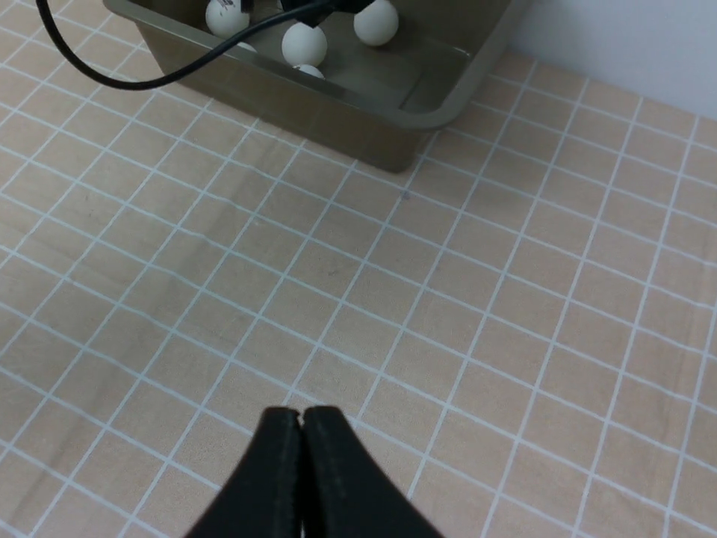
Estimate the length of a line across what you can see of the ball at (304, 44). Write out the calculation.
True size ≈ 4.0 cm
Endpoints: (281, 43), (327, 45)
Size in pixels = √((327 − 281)² + (45 − 43)²) = 46 px
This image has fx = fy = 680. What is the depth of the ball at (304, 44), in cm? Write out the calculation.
Depth = focal length × true size / size in pixels = 680 × 4.0 / 46 = 59.1 cm
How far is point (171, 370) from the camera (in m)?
0.467
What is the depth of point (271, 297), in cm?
49.8
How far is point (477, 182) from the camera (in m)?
0.555
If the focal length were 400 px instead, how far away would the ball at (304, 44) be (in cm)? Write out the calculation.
Depth = focal length × true size / size in pixels = 400 × 4.0 / 46 = 34.8 cm
